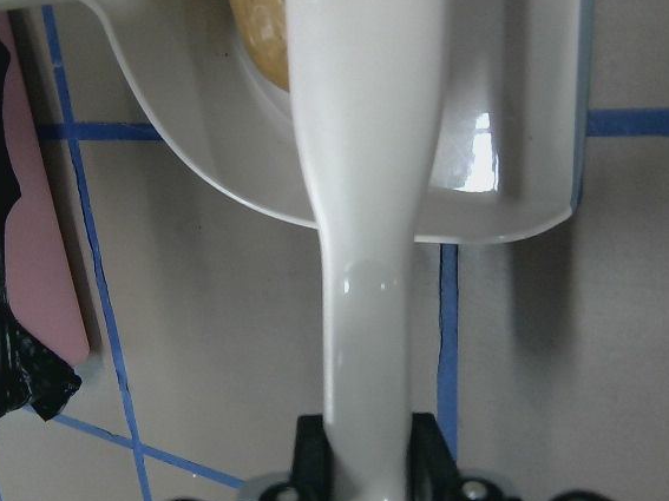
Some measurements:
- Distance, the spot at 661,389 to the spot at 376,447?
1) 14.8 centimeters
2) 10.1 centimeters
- 1
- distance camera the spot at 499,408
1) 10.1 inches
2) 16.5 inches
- 1
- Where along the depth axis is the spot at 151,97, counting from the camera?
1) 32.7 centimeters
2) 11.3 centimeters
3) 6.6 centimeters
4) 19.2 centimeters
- 4
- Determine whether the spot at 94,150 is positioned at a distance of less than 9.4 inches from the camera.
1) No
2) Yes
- 1
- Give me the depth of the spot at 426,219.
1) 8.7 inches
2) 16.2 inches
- 1
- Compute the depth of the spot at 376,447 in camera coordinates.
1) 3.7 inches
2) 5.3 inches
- 2
